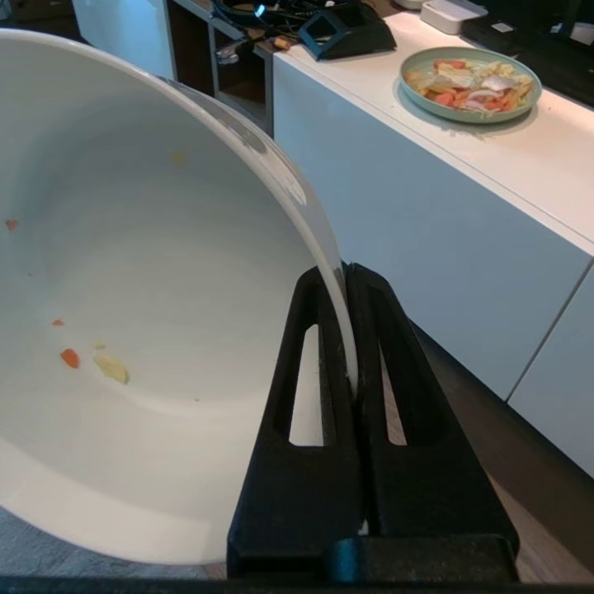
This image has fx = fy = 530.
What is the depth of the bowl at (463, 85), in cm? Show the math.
Real span ≈ 19.6 cm
Endpoints: (400, 85), (541, 85)
Span in the image = 541 - 400 = 141 px
Distance from the camera = focal length × real span / span in the image = 530 × 19.6 / 141 = 73.7 cm
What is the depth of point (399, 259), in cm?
81.4
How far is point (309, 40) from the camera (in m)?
0.821
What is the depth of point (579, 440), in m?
0.680
